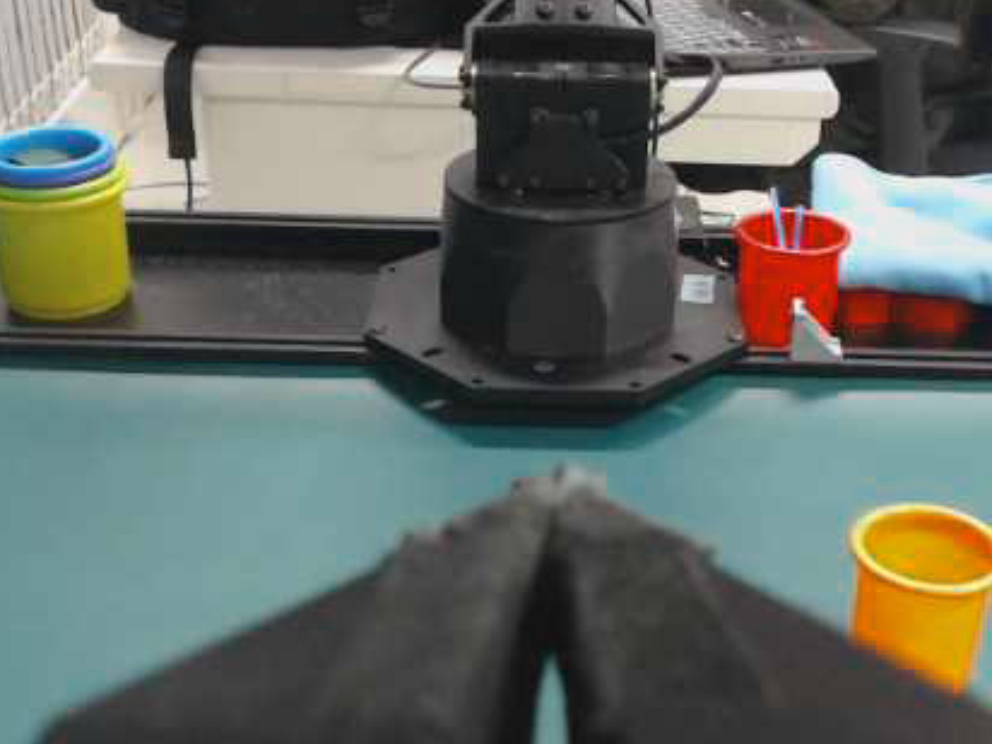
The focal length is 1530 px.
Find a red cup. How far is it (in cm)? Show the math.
Position in the image: (790, 275)
Opposite edges: (737, 280), (839, 280)
Size in the image = 839 - 737 = 102 px
Real size ~ 5.5 cm
Distance = focal length * real size / size in the image = 1530 * 5.5 / 102 = 82.5 cm
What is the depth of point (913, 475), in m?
0.745
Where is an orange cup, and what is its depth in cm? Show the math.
Position in the image: (928, 588)
Opposite edges: (853, 564), (988, 611)
Size in the image = sqrt((988 - 853)**2 + (611 - 564)**2) = 143 px
Real size ~ 5.2 cm
Distance = focal length * real size / size in the image = 1530 * 5.2 / 143 = 55.6 cm
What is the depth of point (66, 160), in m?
0.904
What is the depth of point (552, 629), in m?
0.154
